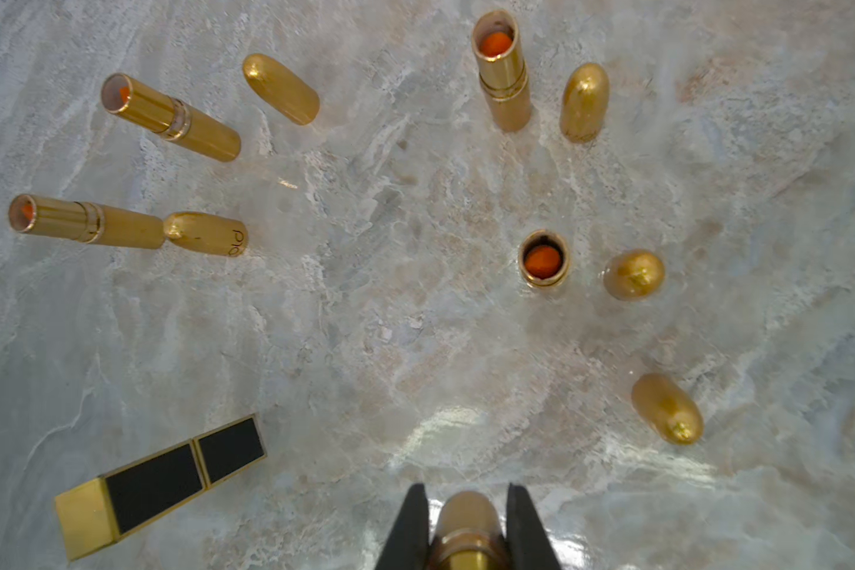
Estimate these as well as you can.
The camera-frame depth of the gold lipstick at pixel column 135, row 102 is 0.167 m.
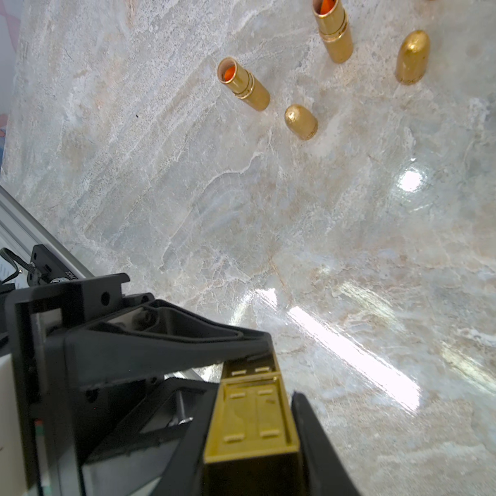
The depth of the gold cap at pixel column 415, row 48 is 0.166 m.
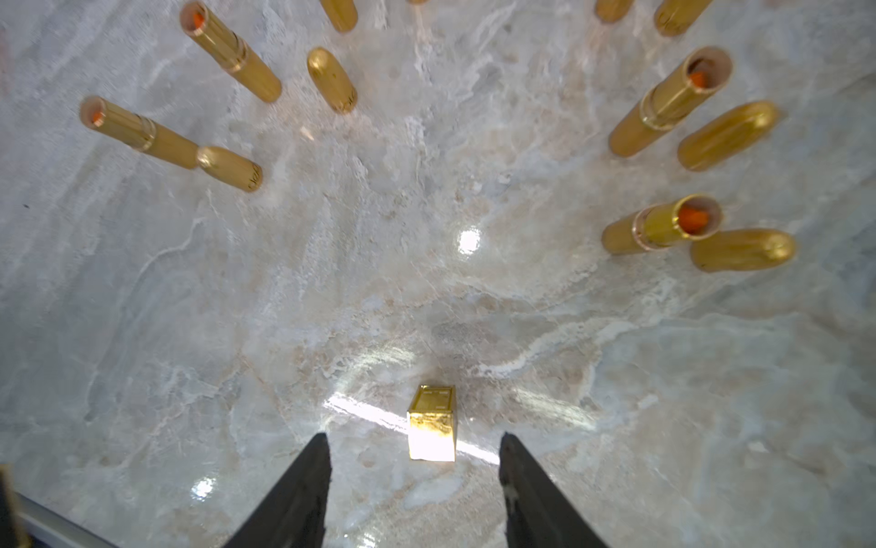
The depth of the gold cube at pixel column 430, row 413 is 0.145 m.
